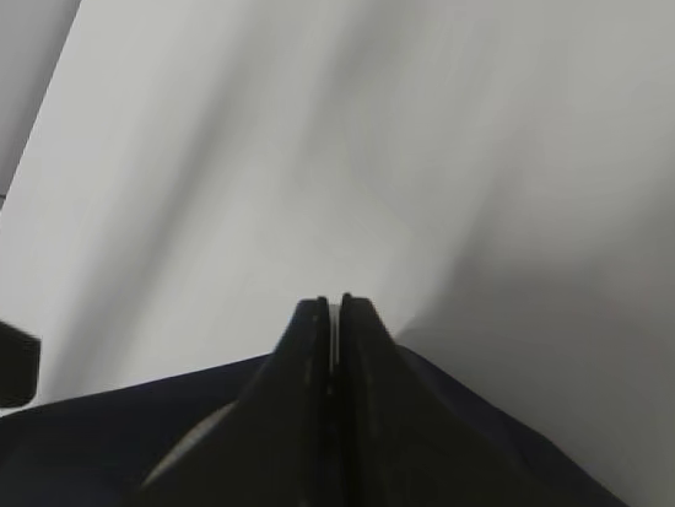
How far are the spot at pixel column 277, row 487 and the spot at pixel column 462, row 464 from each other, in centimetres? 2
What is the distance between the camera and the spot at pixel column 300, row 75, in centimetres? 41
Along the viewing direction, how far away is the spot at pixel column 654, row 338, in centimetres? 24
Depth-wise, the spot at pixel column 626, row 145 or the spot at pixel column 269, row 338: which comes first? spot at pixel column 626, row 145
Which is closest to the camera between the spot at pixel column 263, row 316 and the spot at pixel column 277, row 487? spot at pixel column 277, row 487
